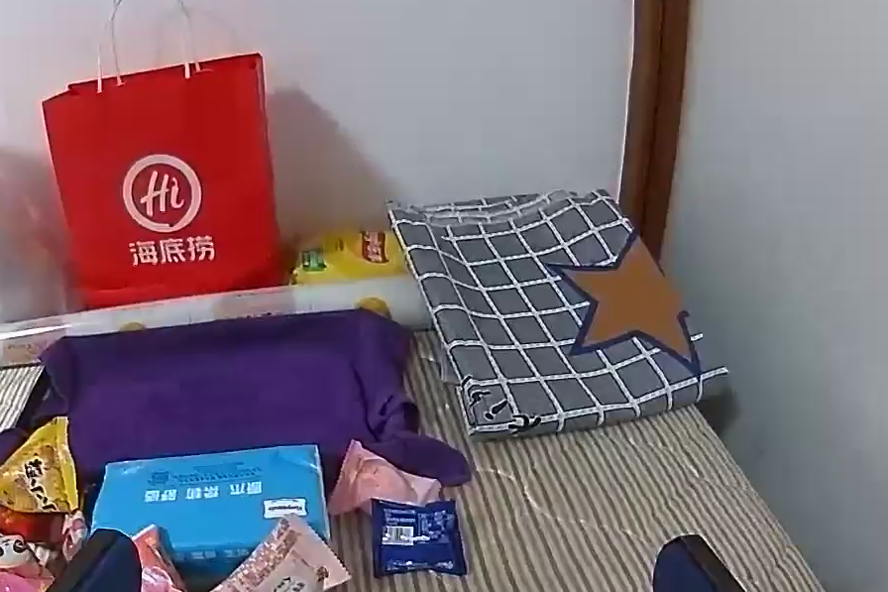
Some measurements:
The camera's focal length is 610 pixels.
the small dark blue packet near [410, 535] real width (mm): 57
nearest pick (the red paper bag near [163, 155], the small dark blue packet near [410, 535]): small dark blue packet
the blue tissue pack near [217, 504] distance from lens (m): 0.362
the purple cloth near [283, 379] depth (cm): 55.7
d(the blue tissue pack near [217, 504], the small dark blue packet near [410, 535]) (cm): 12.6
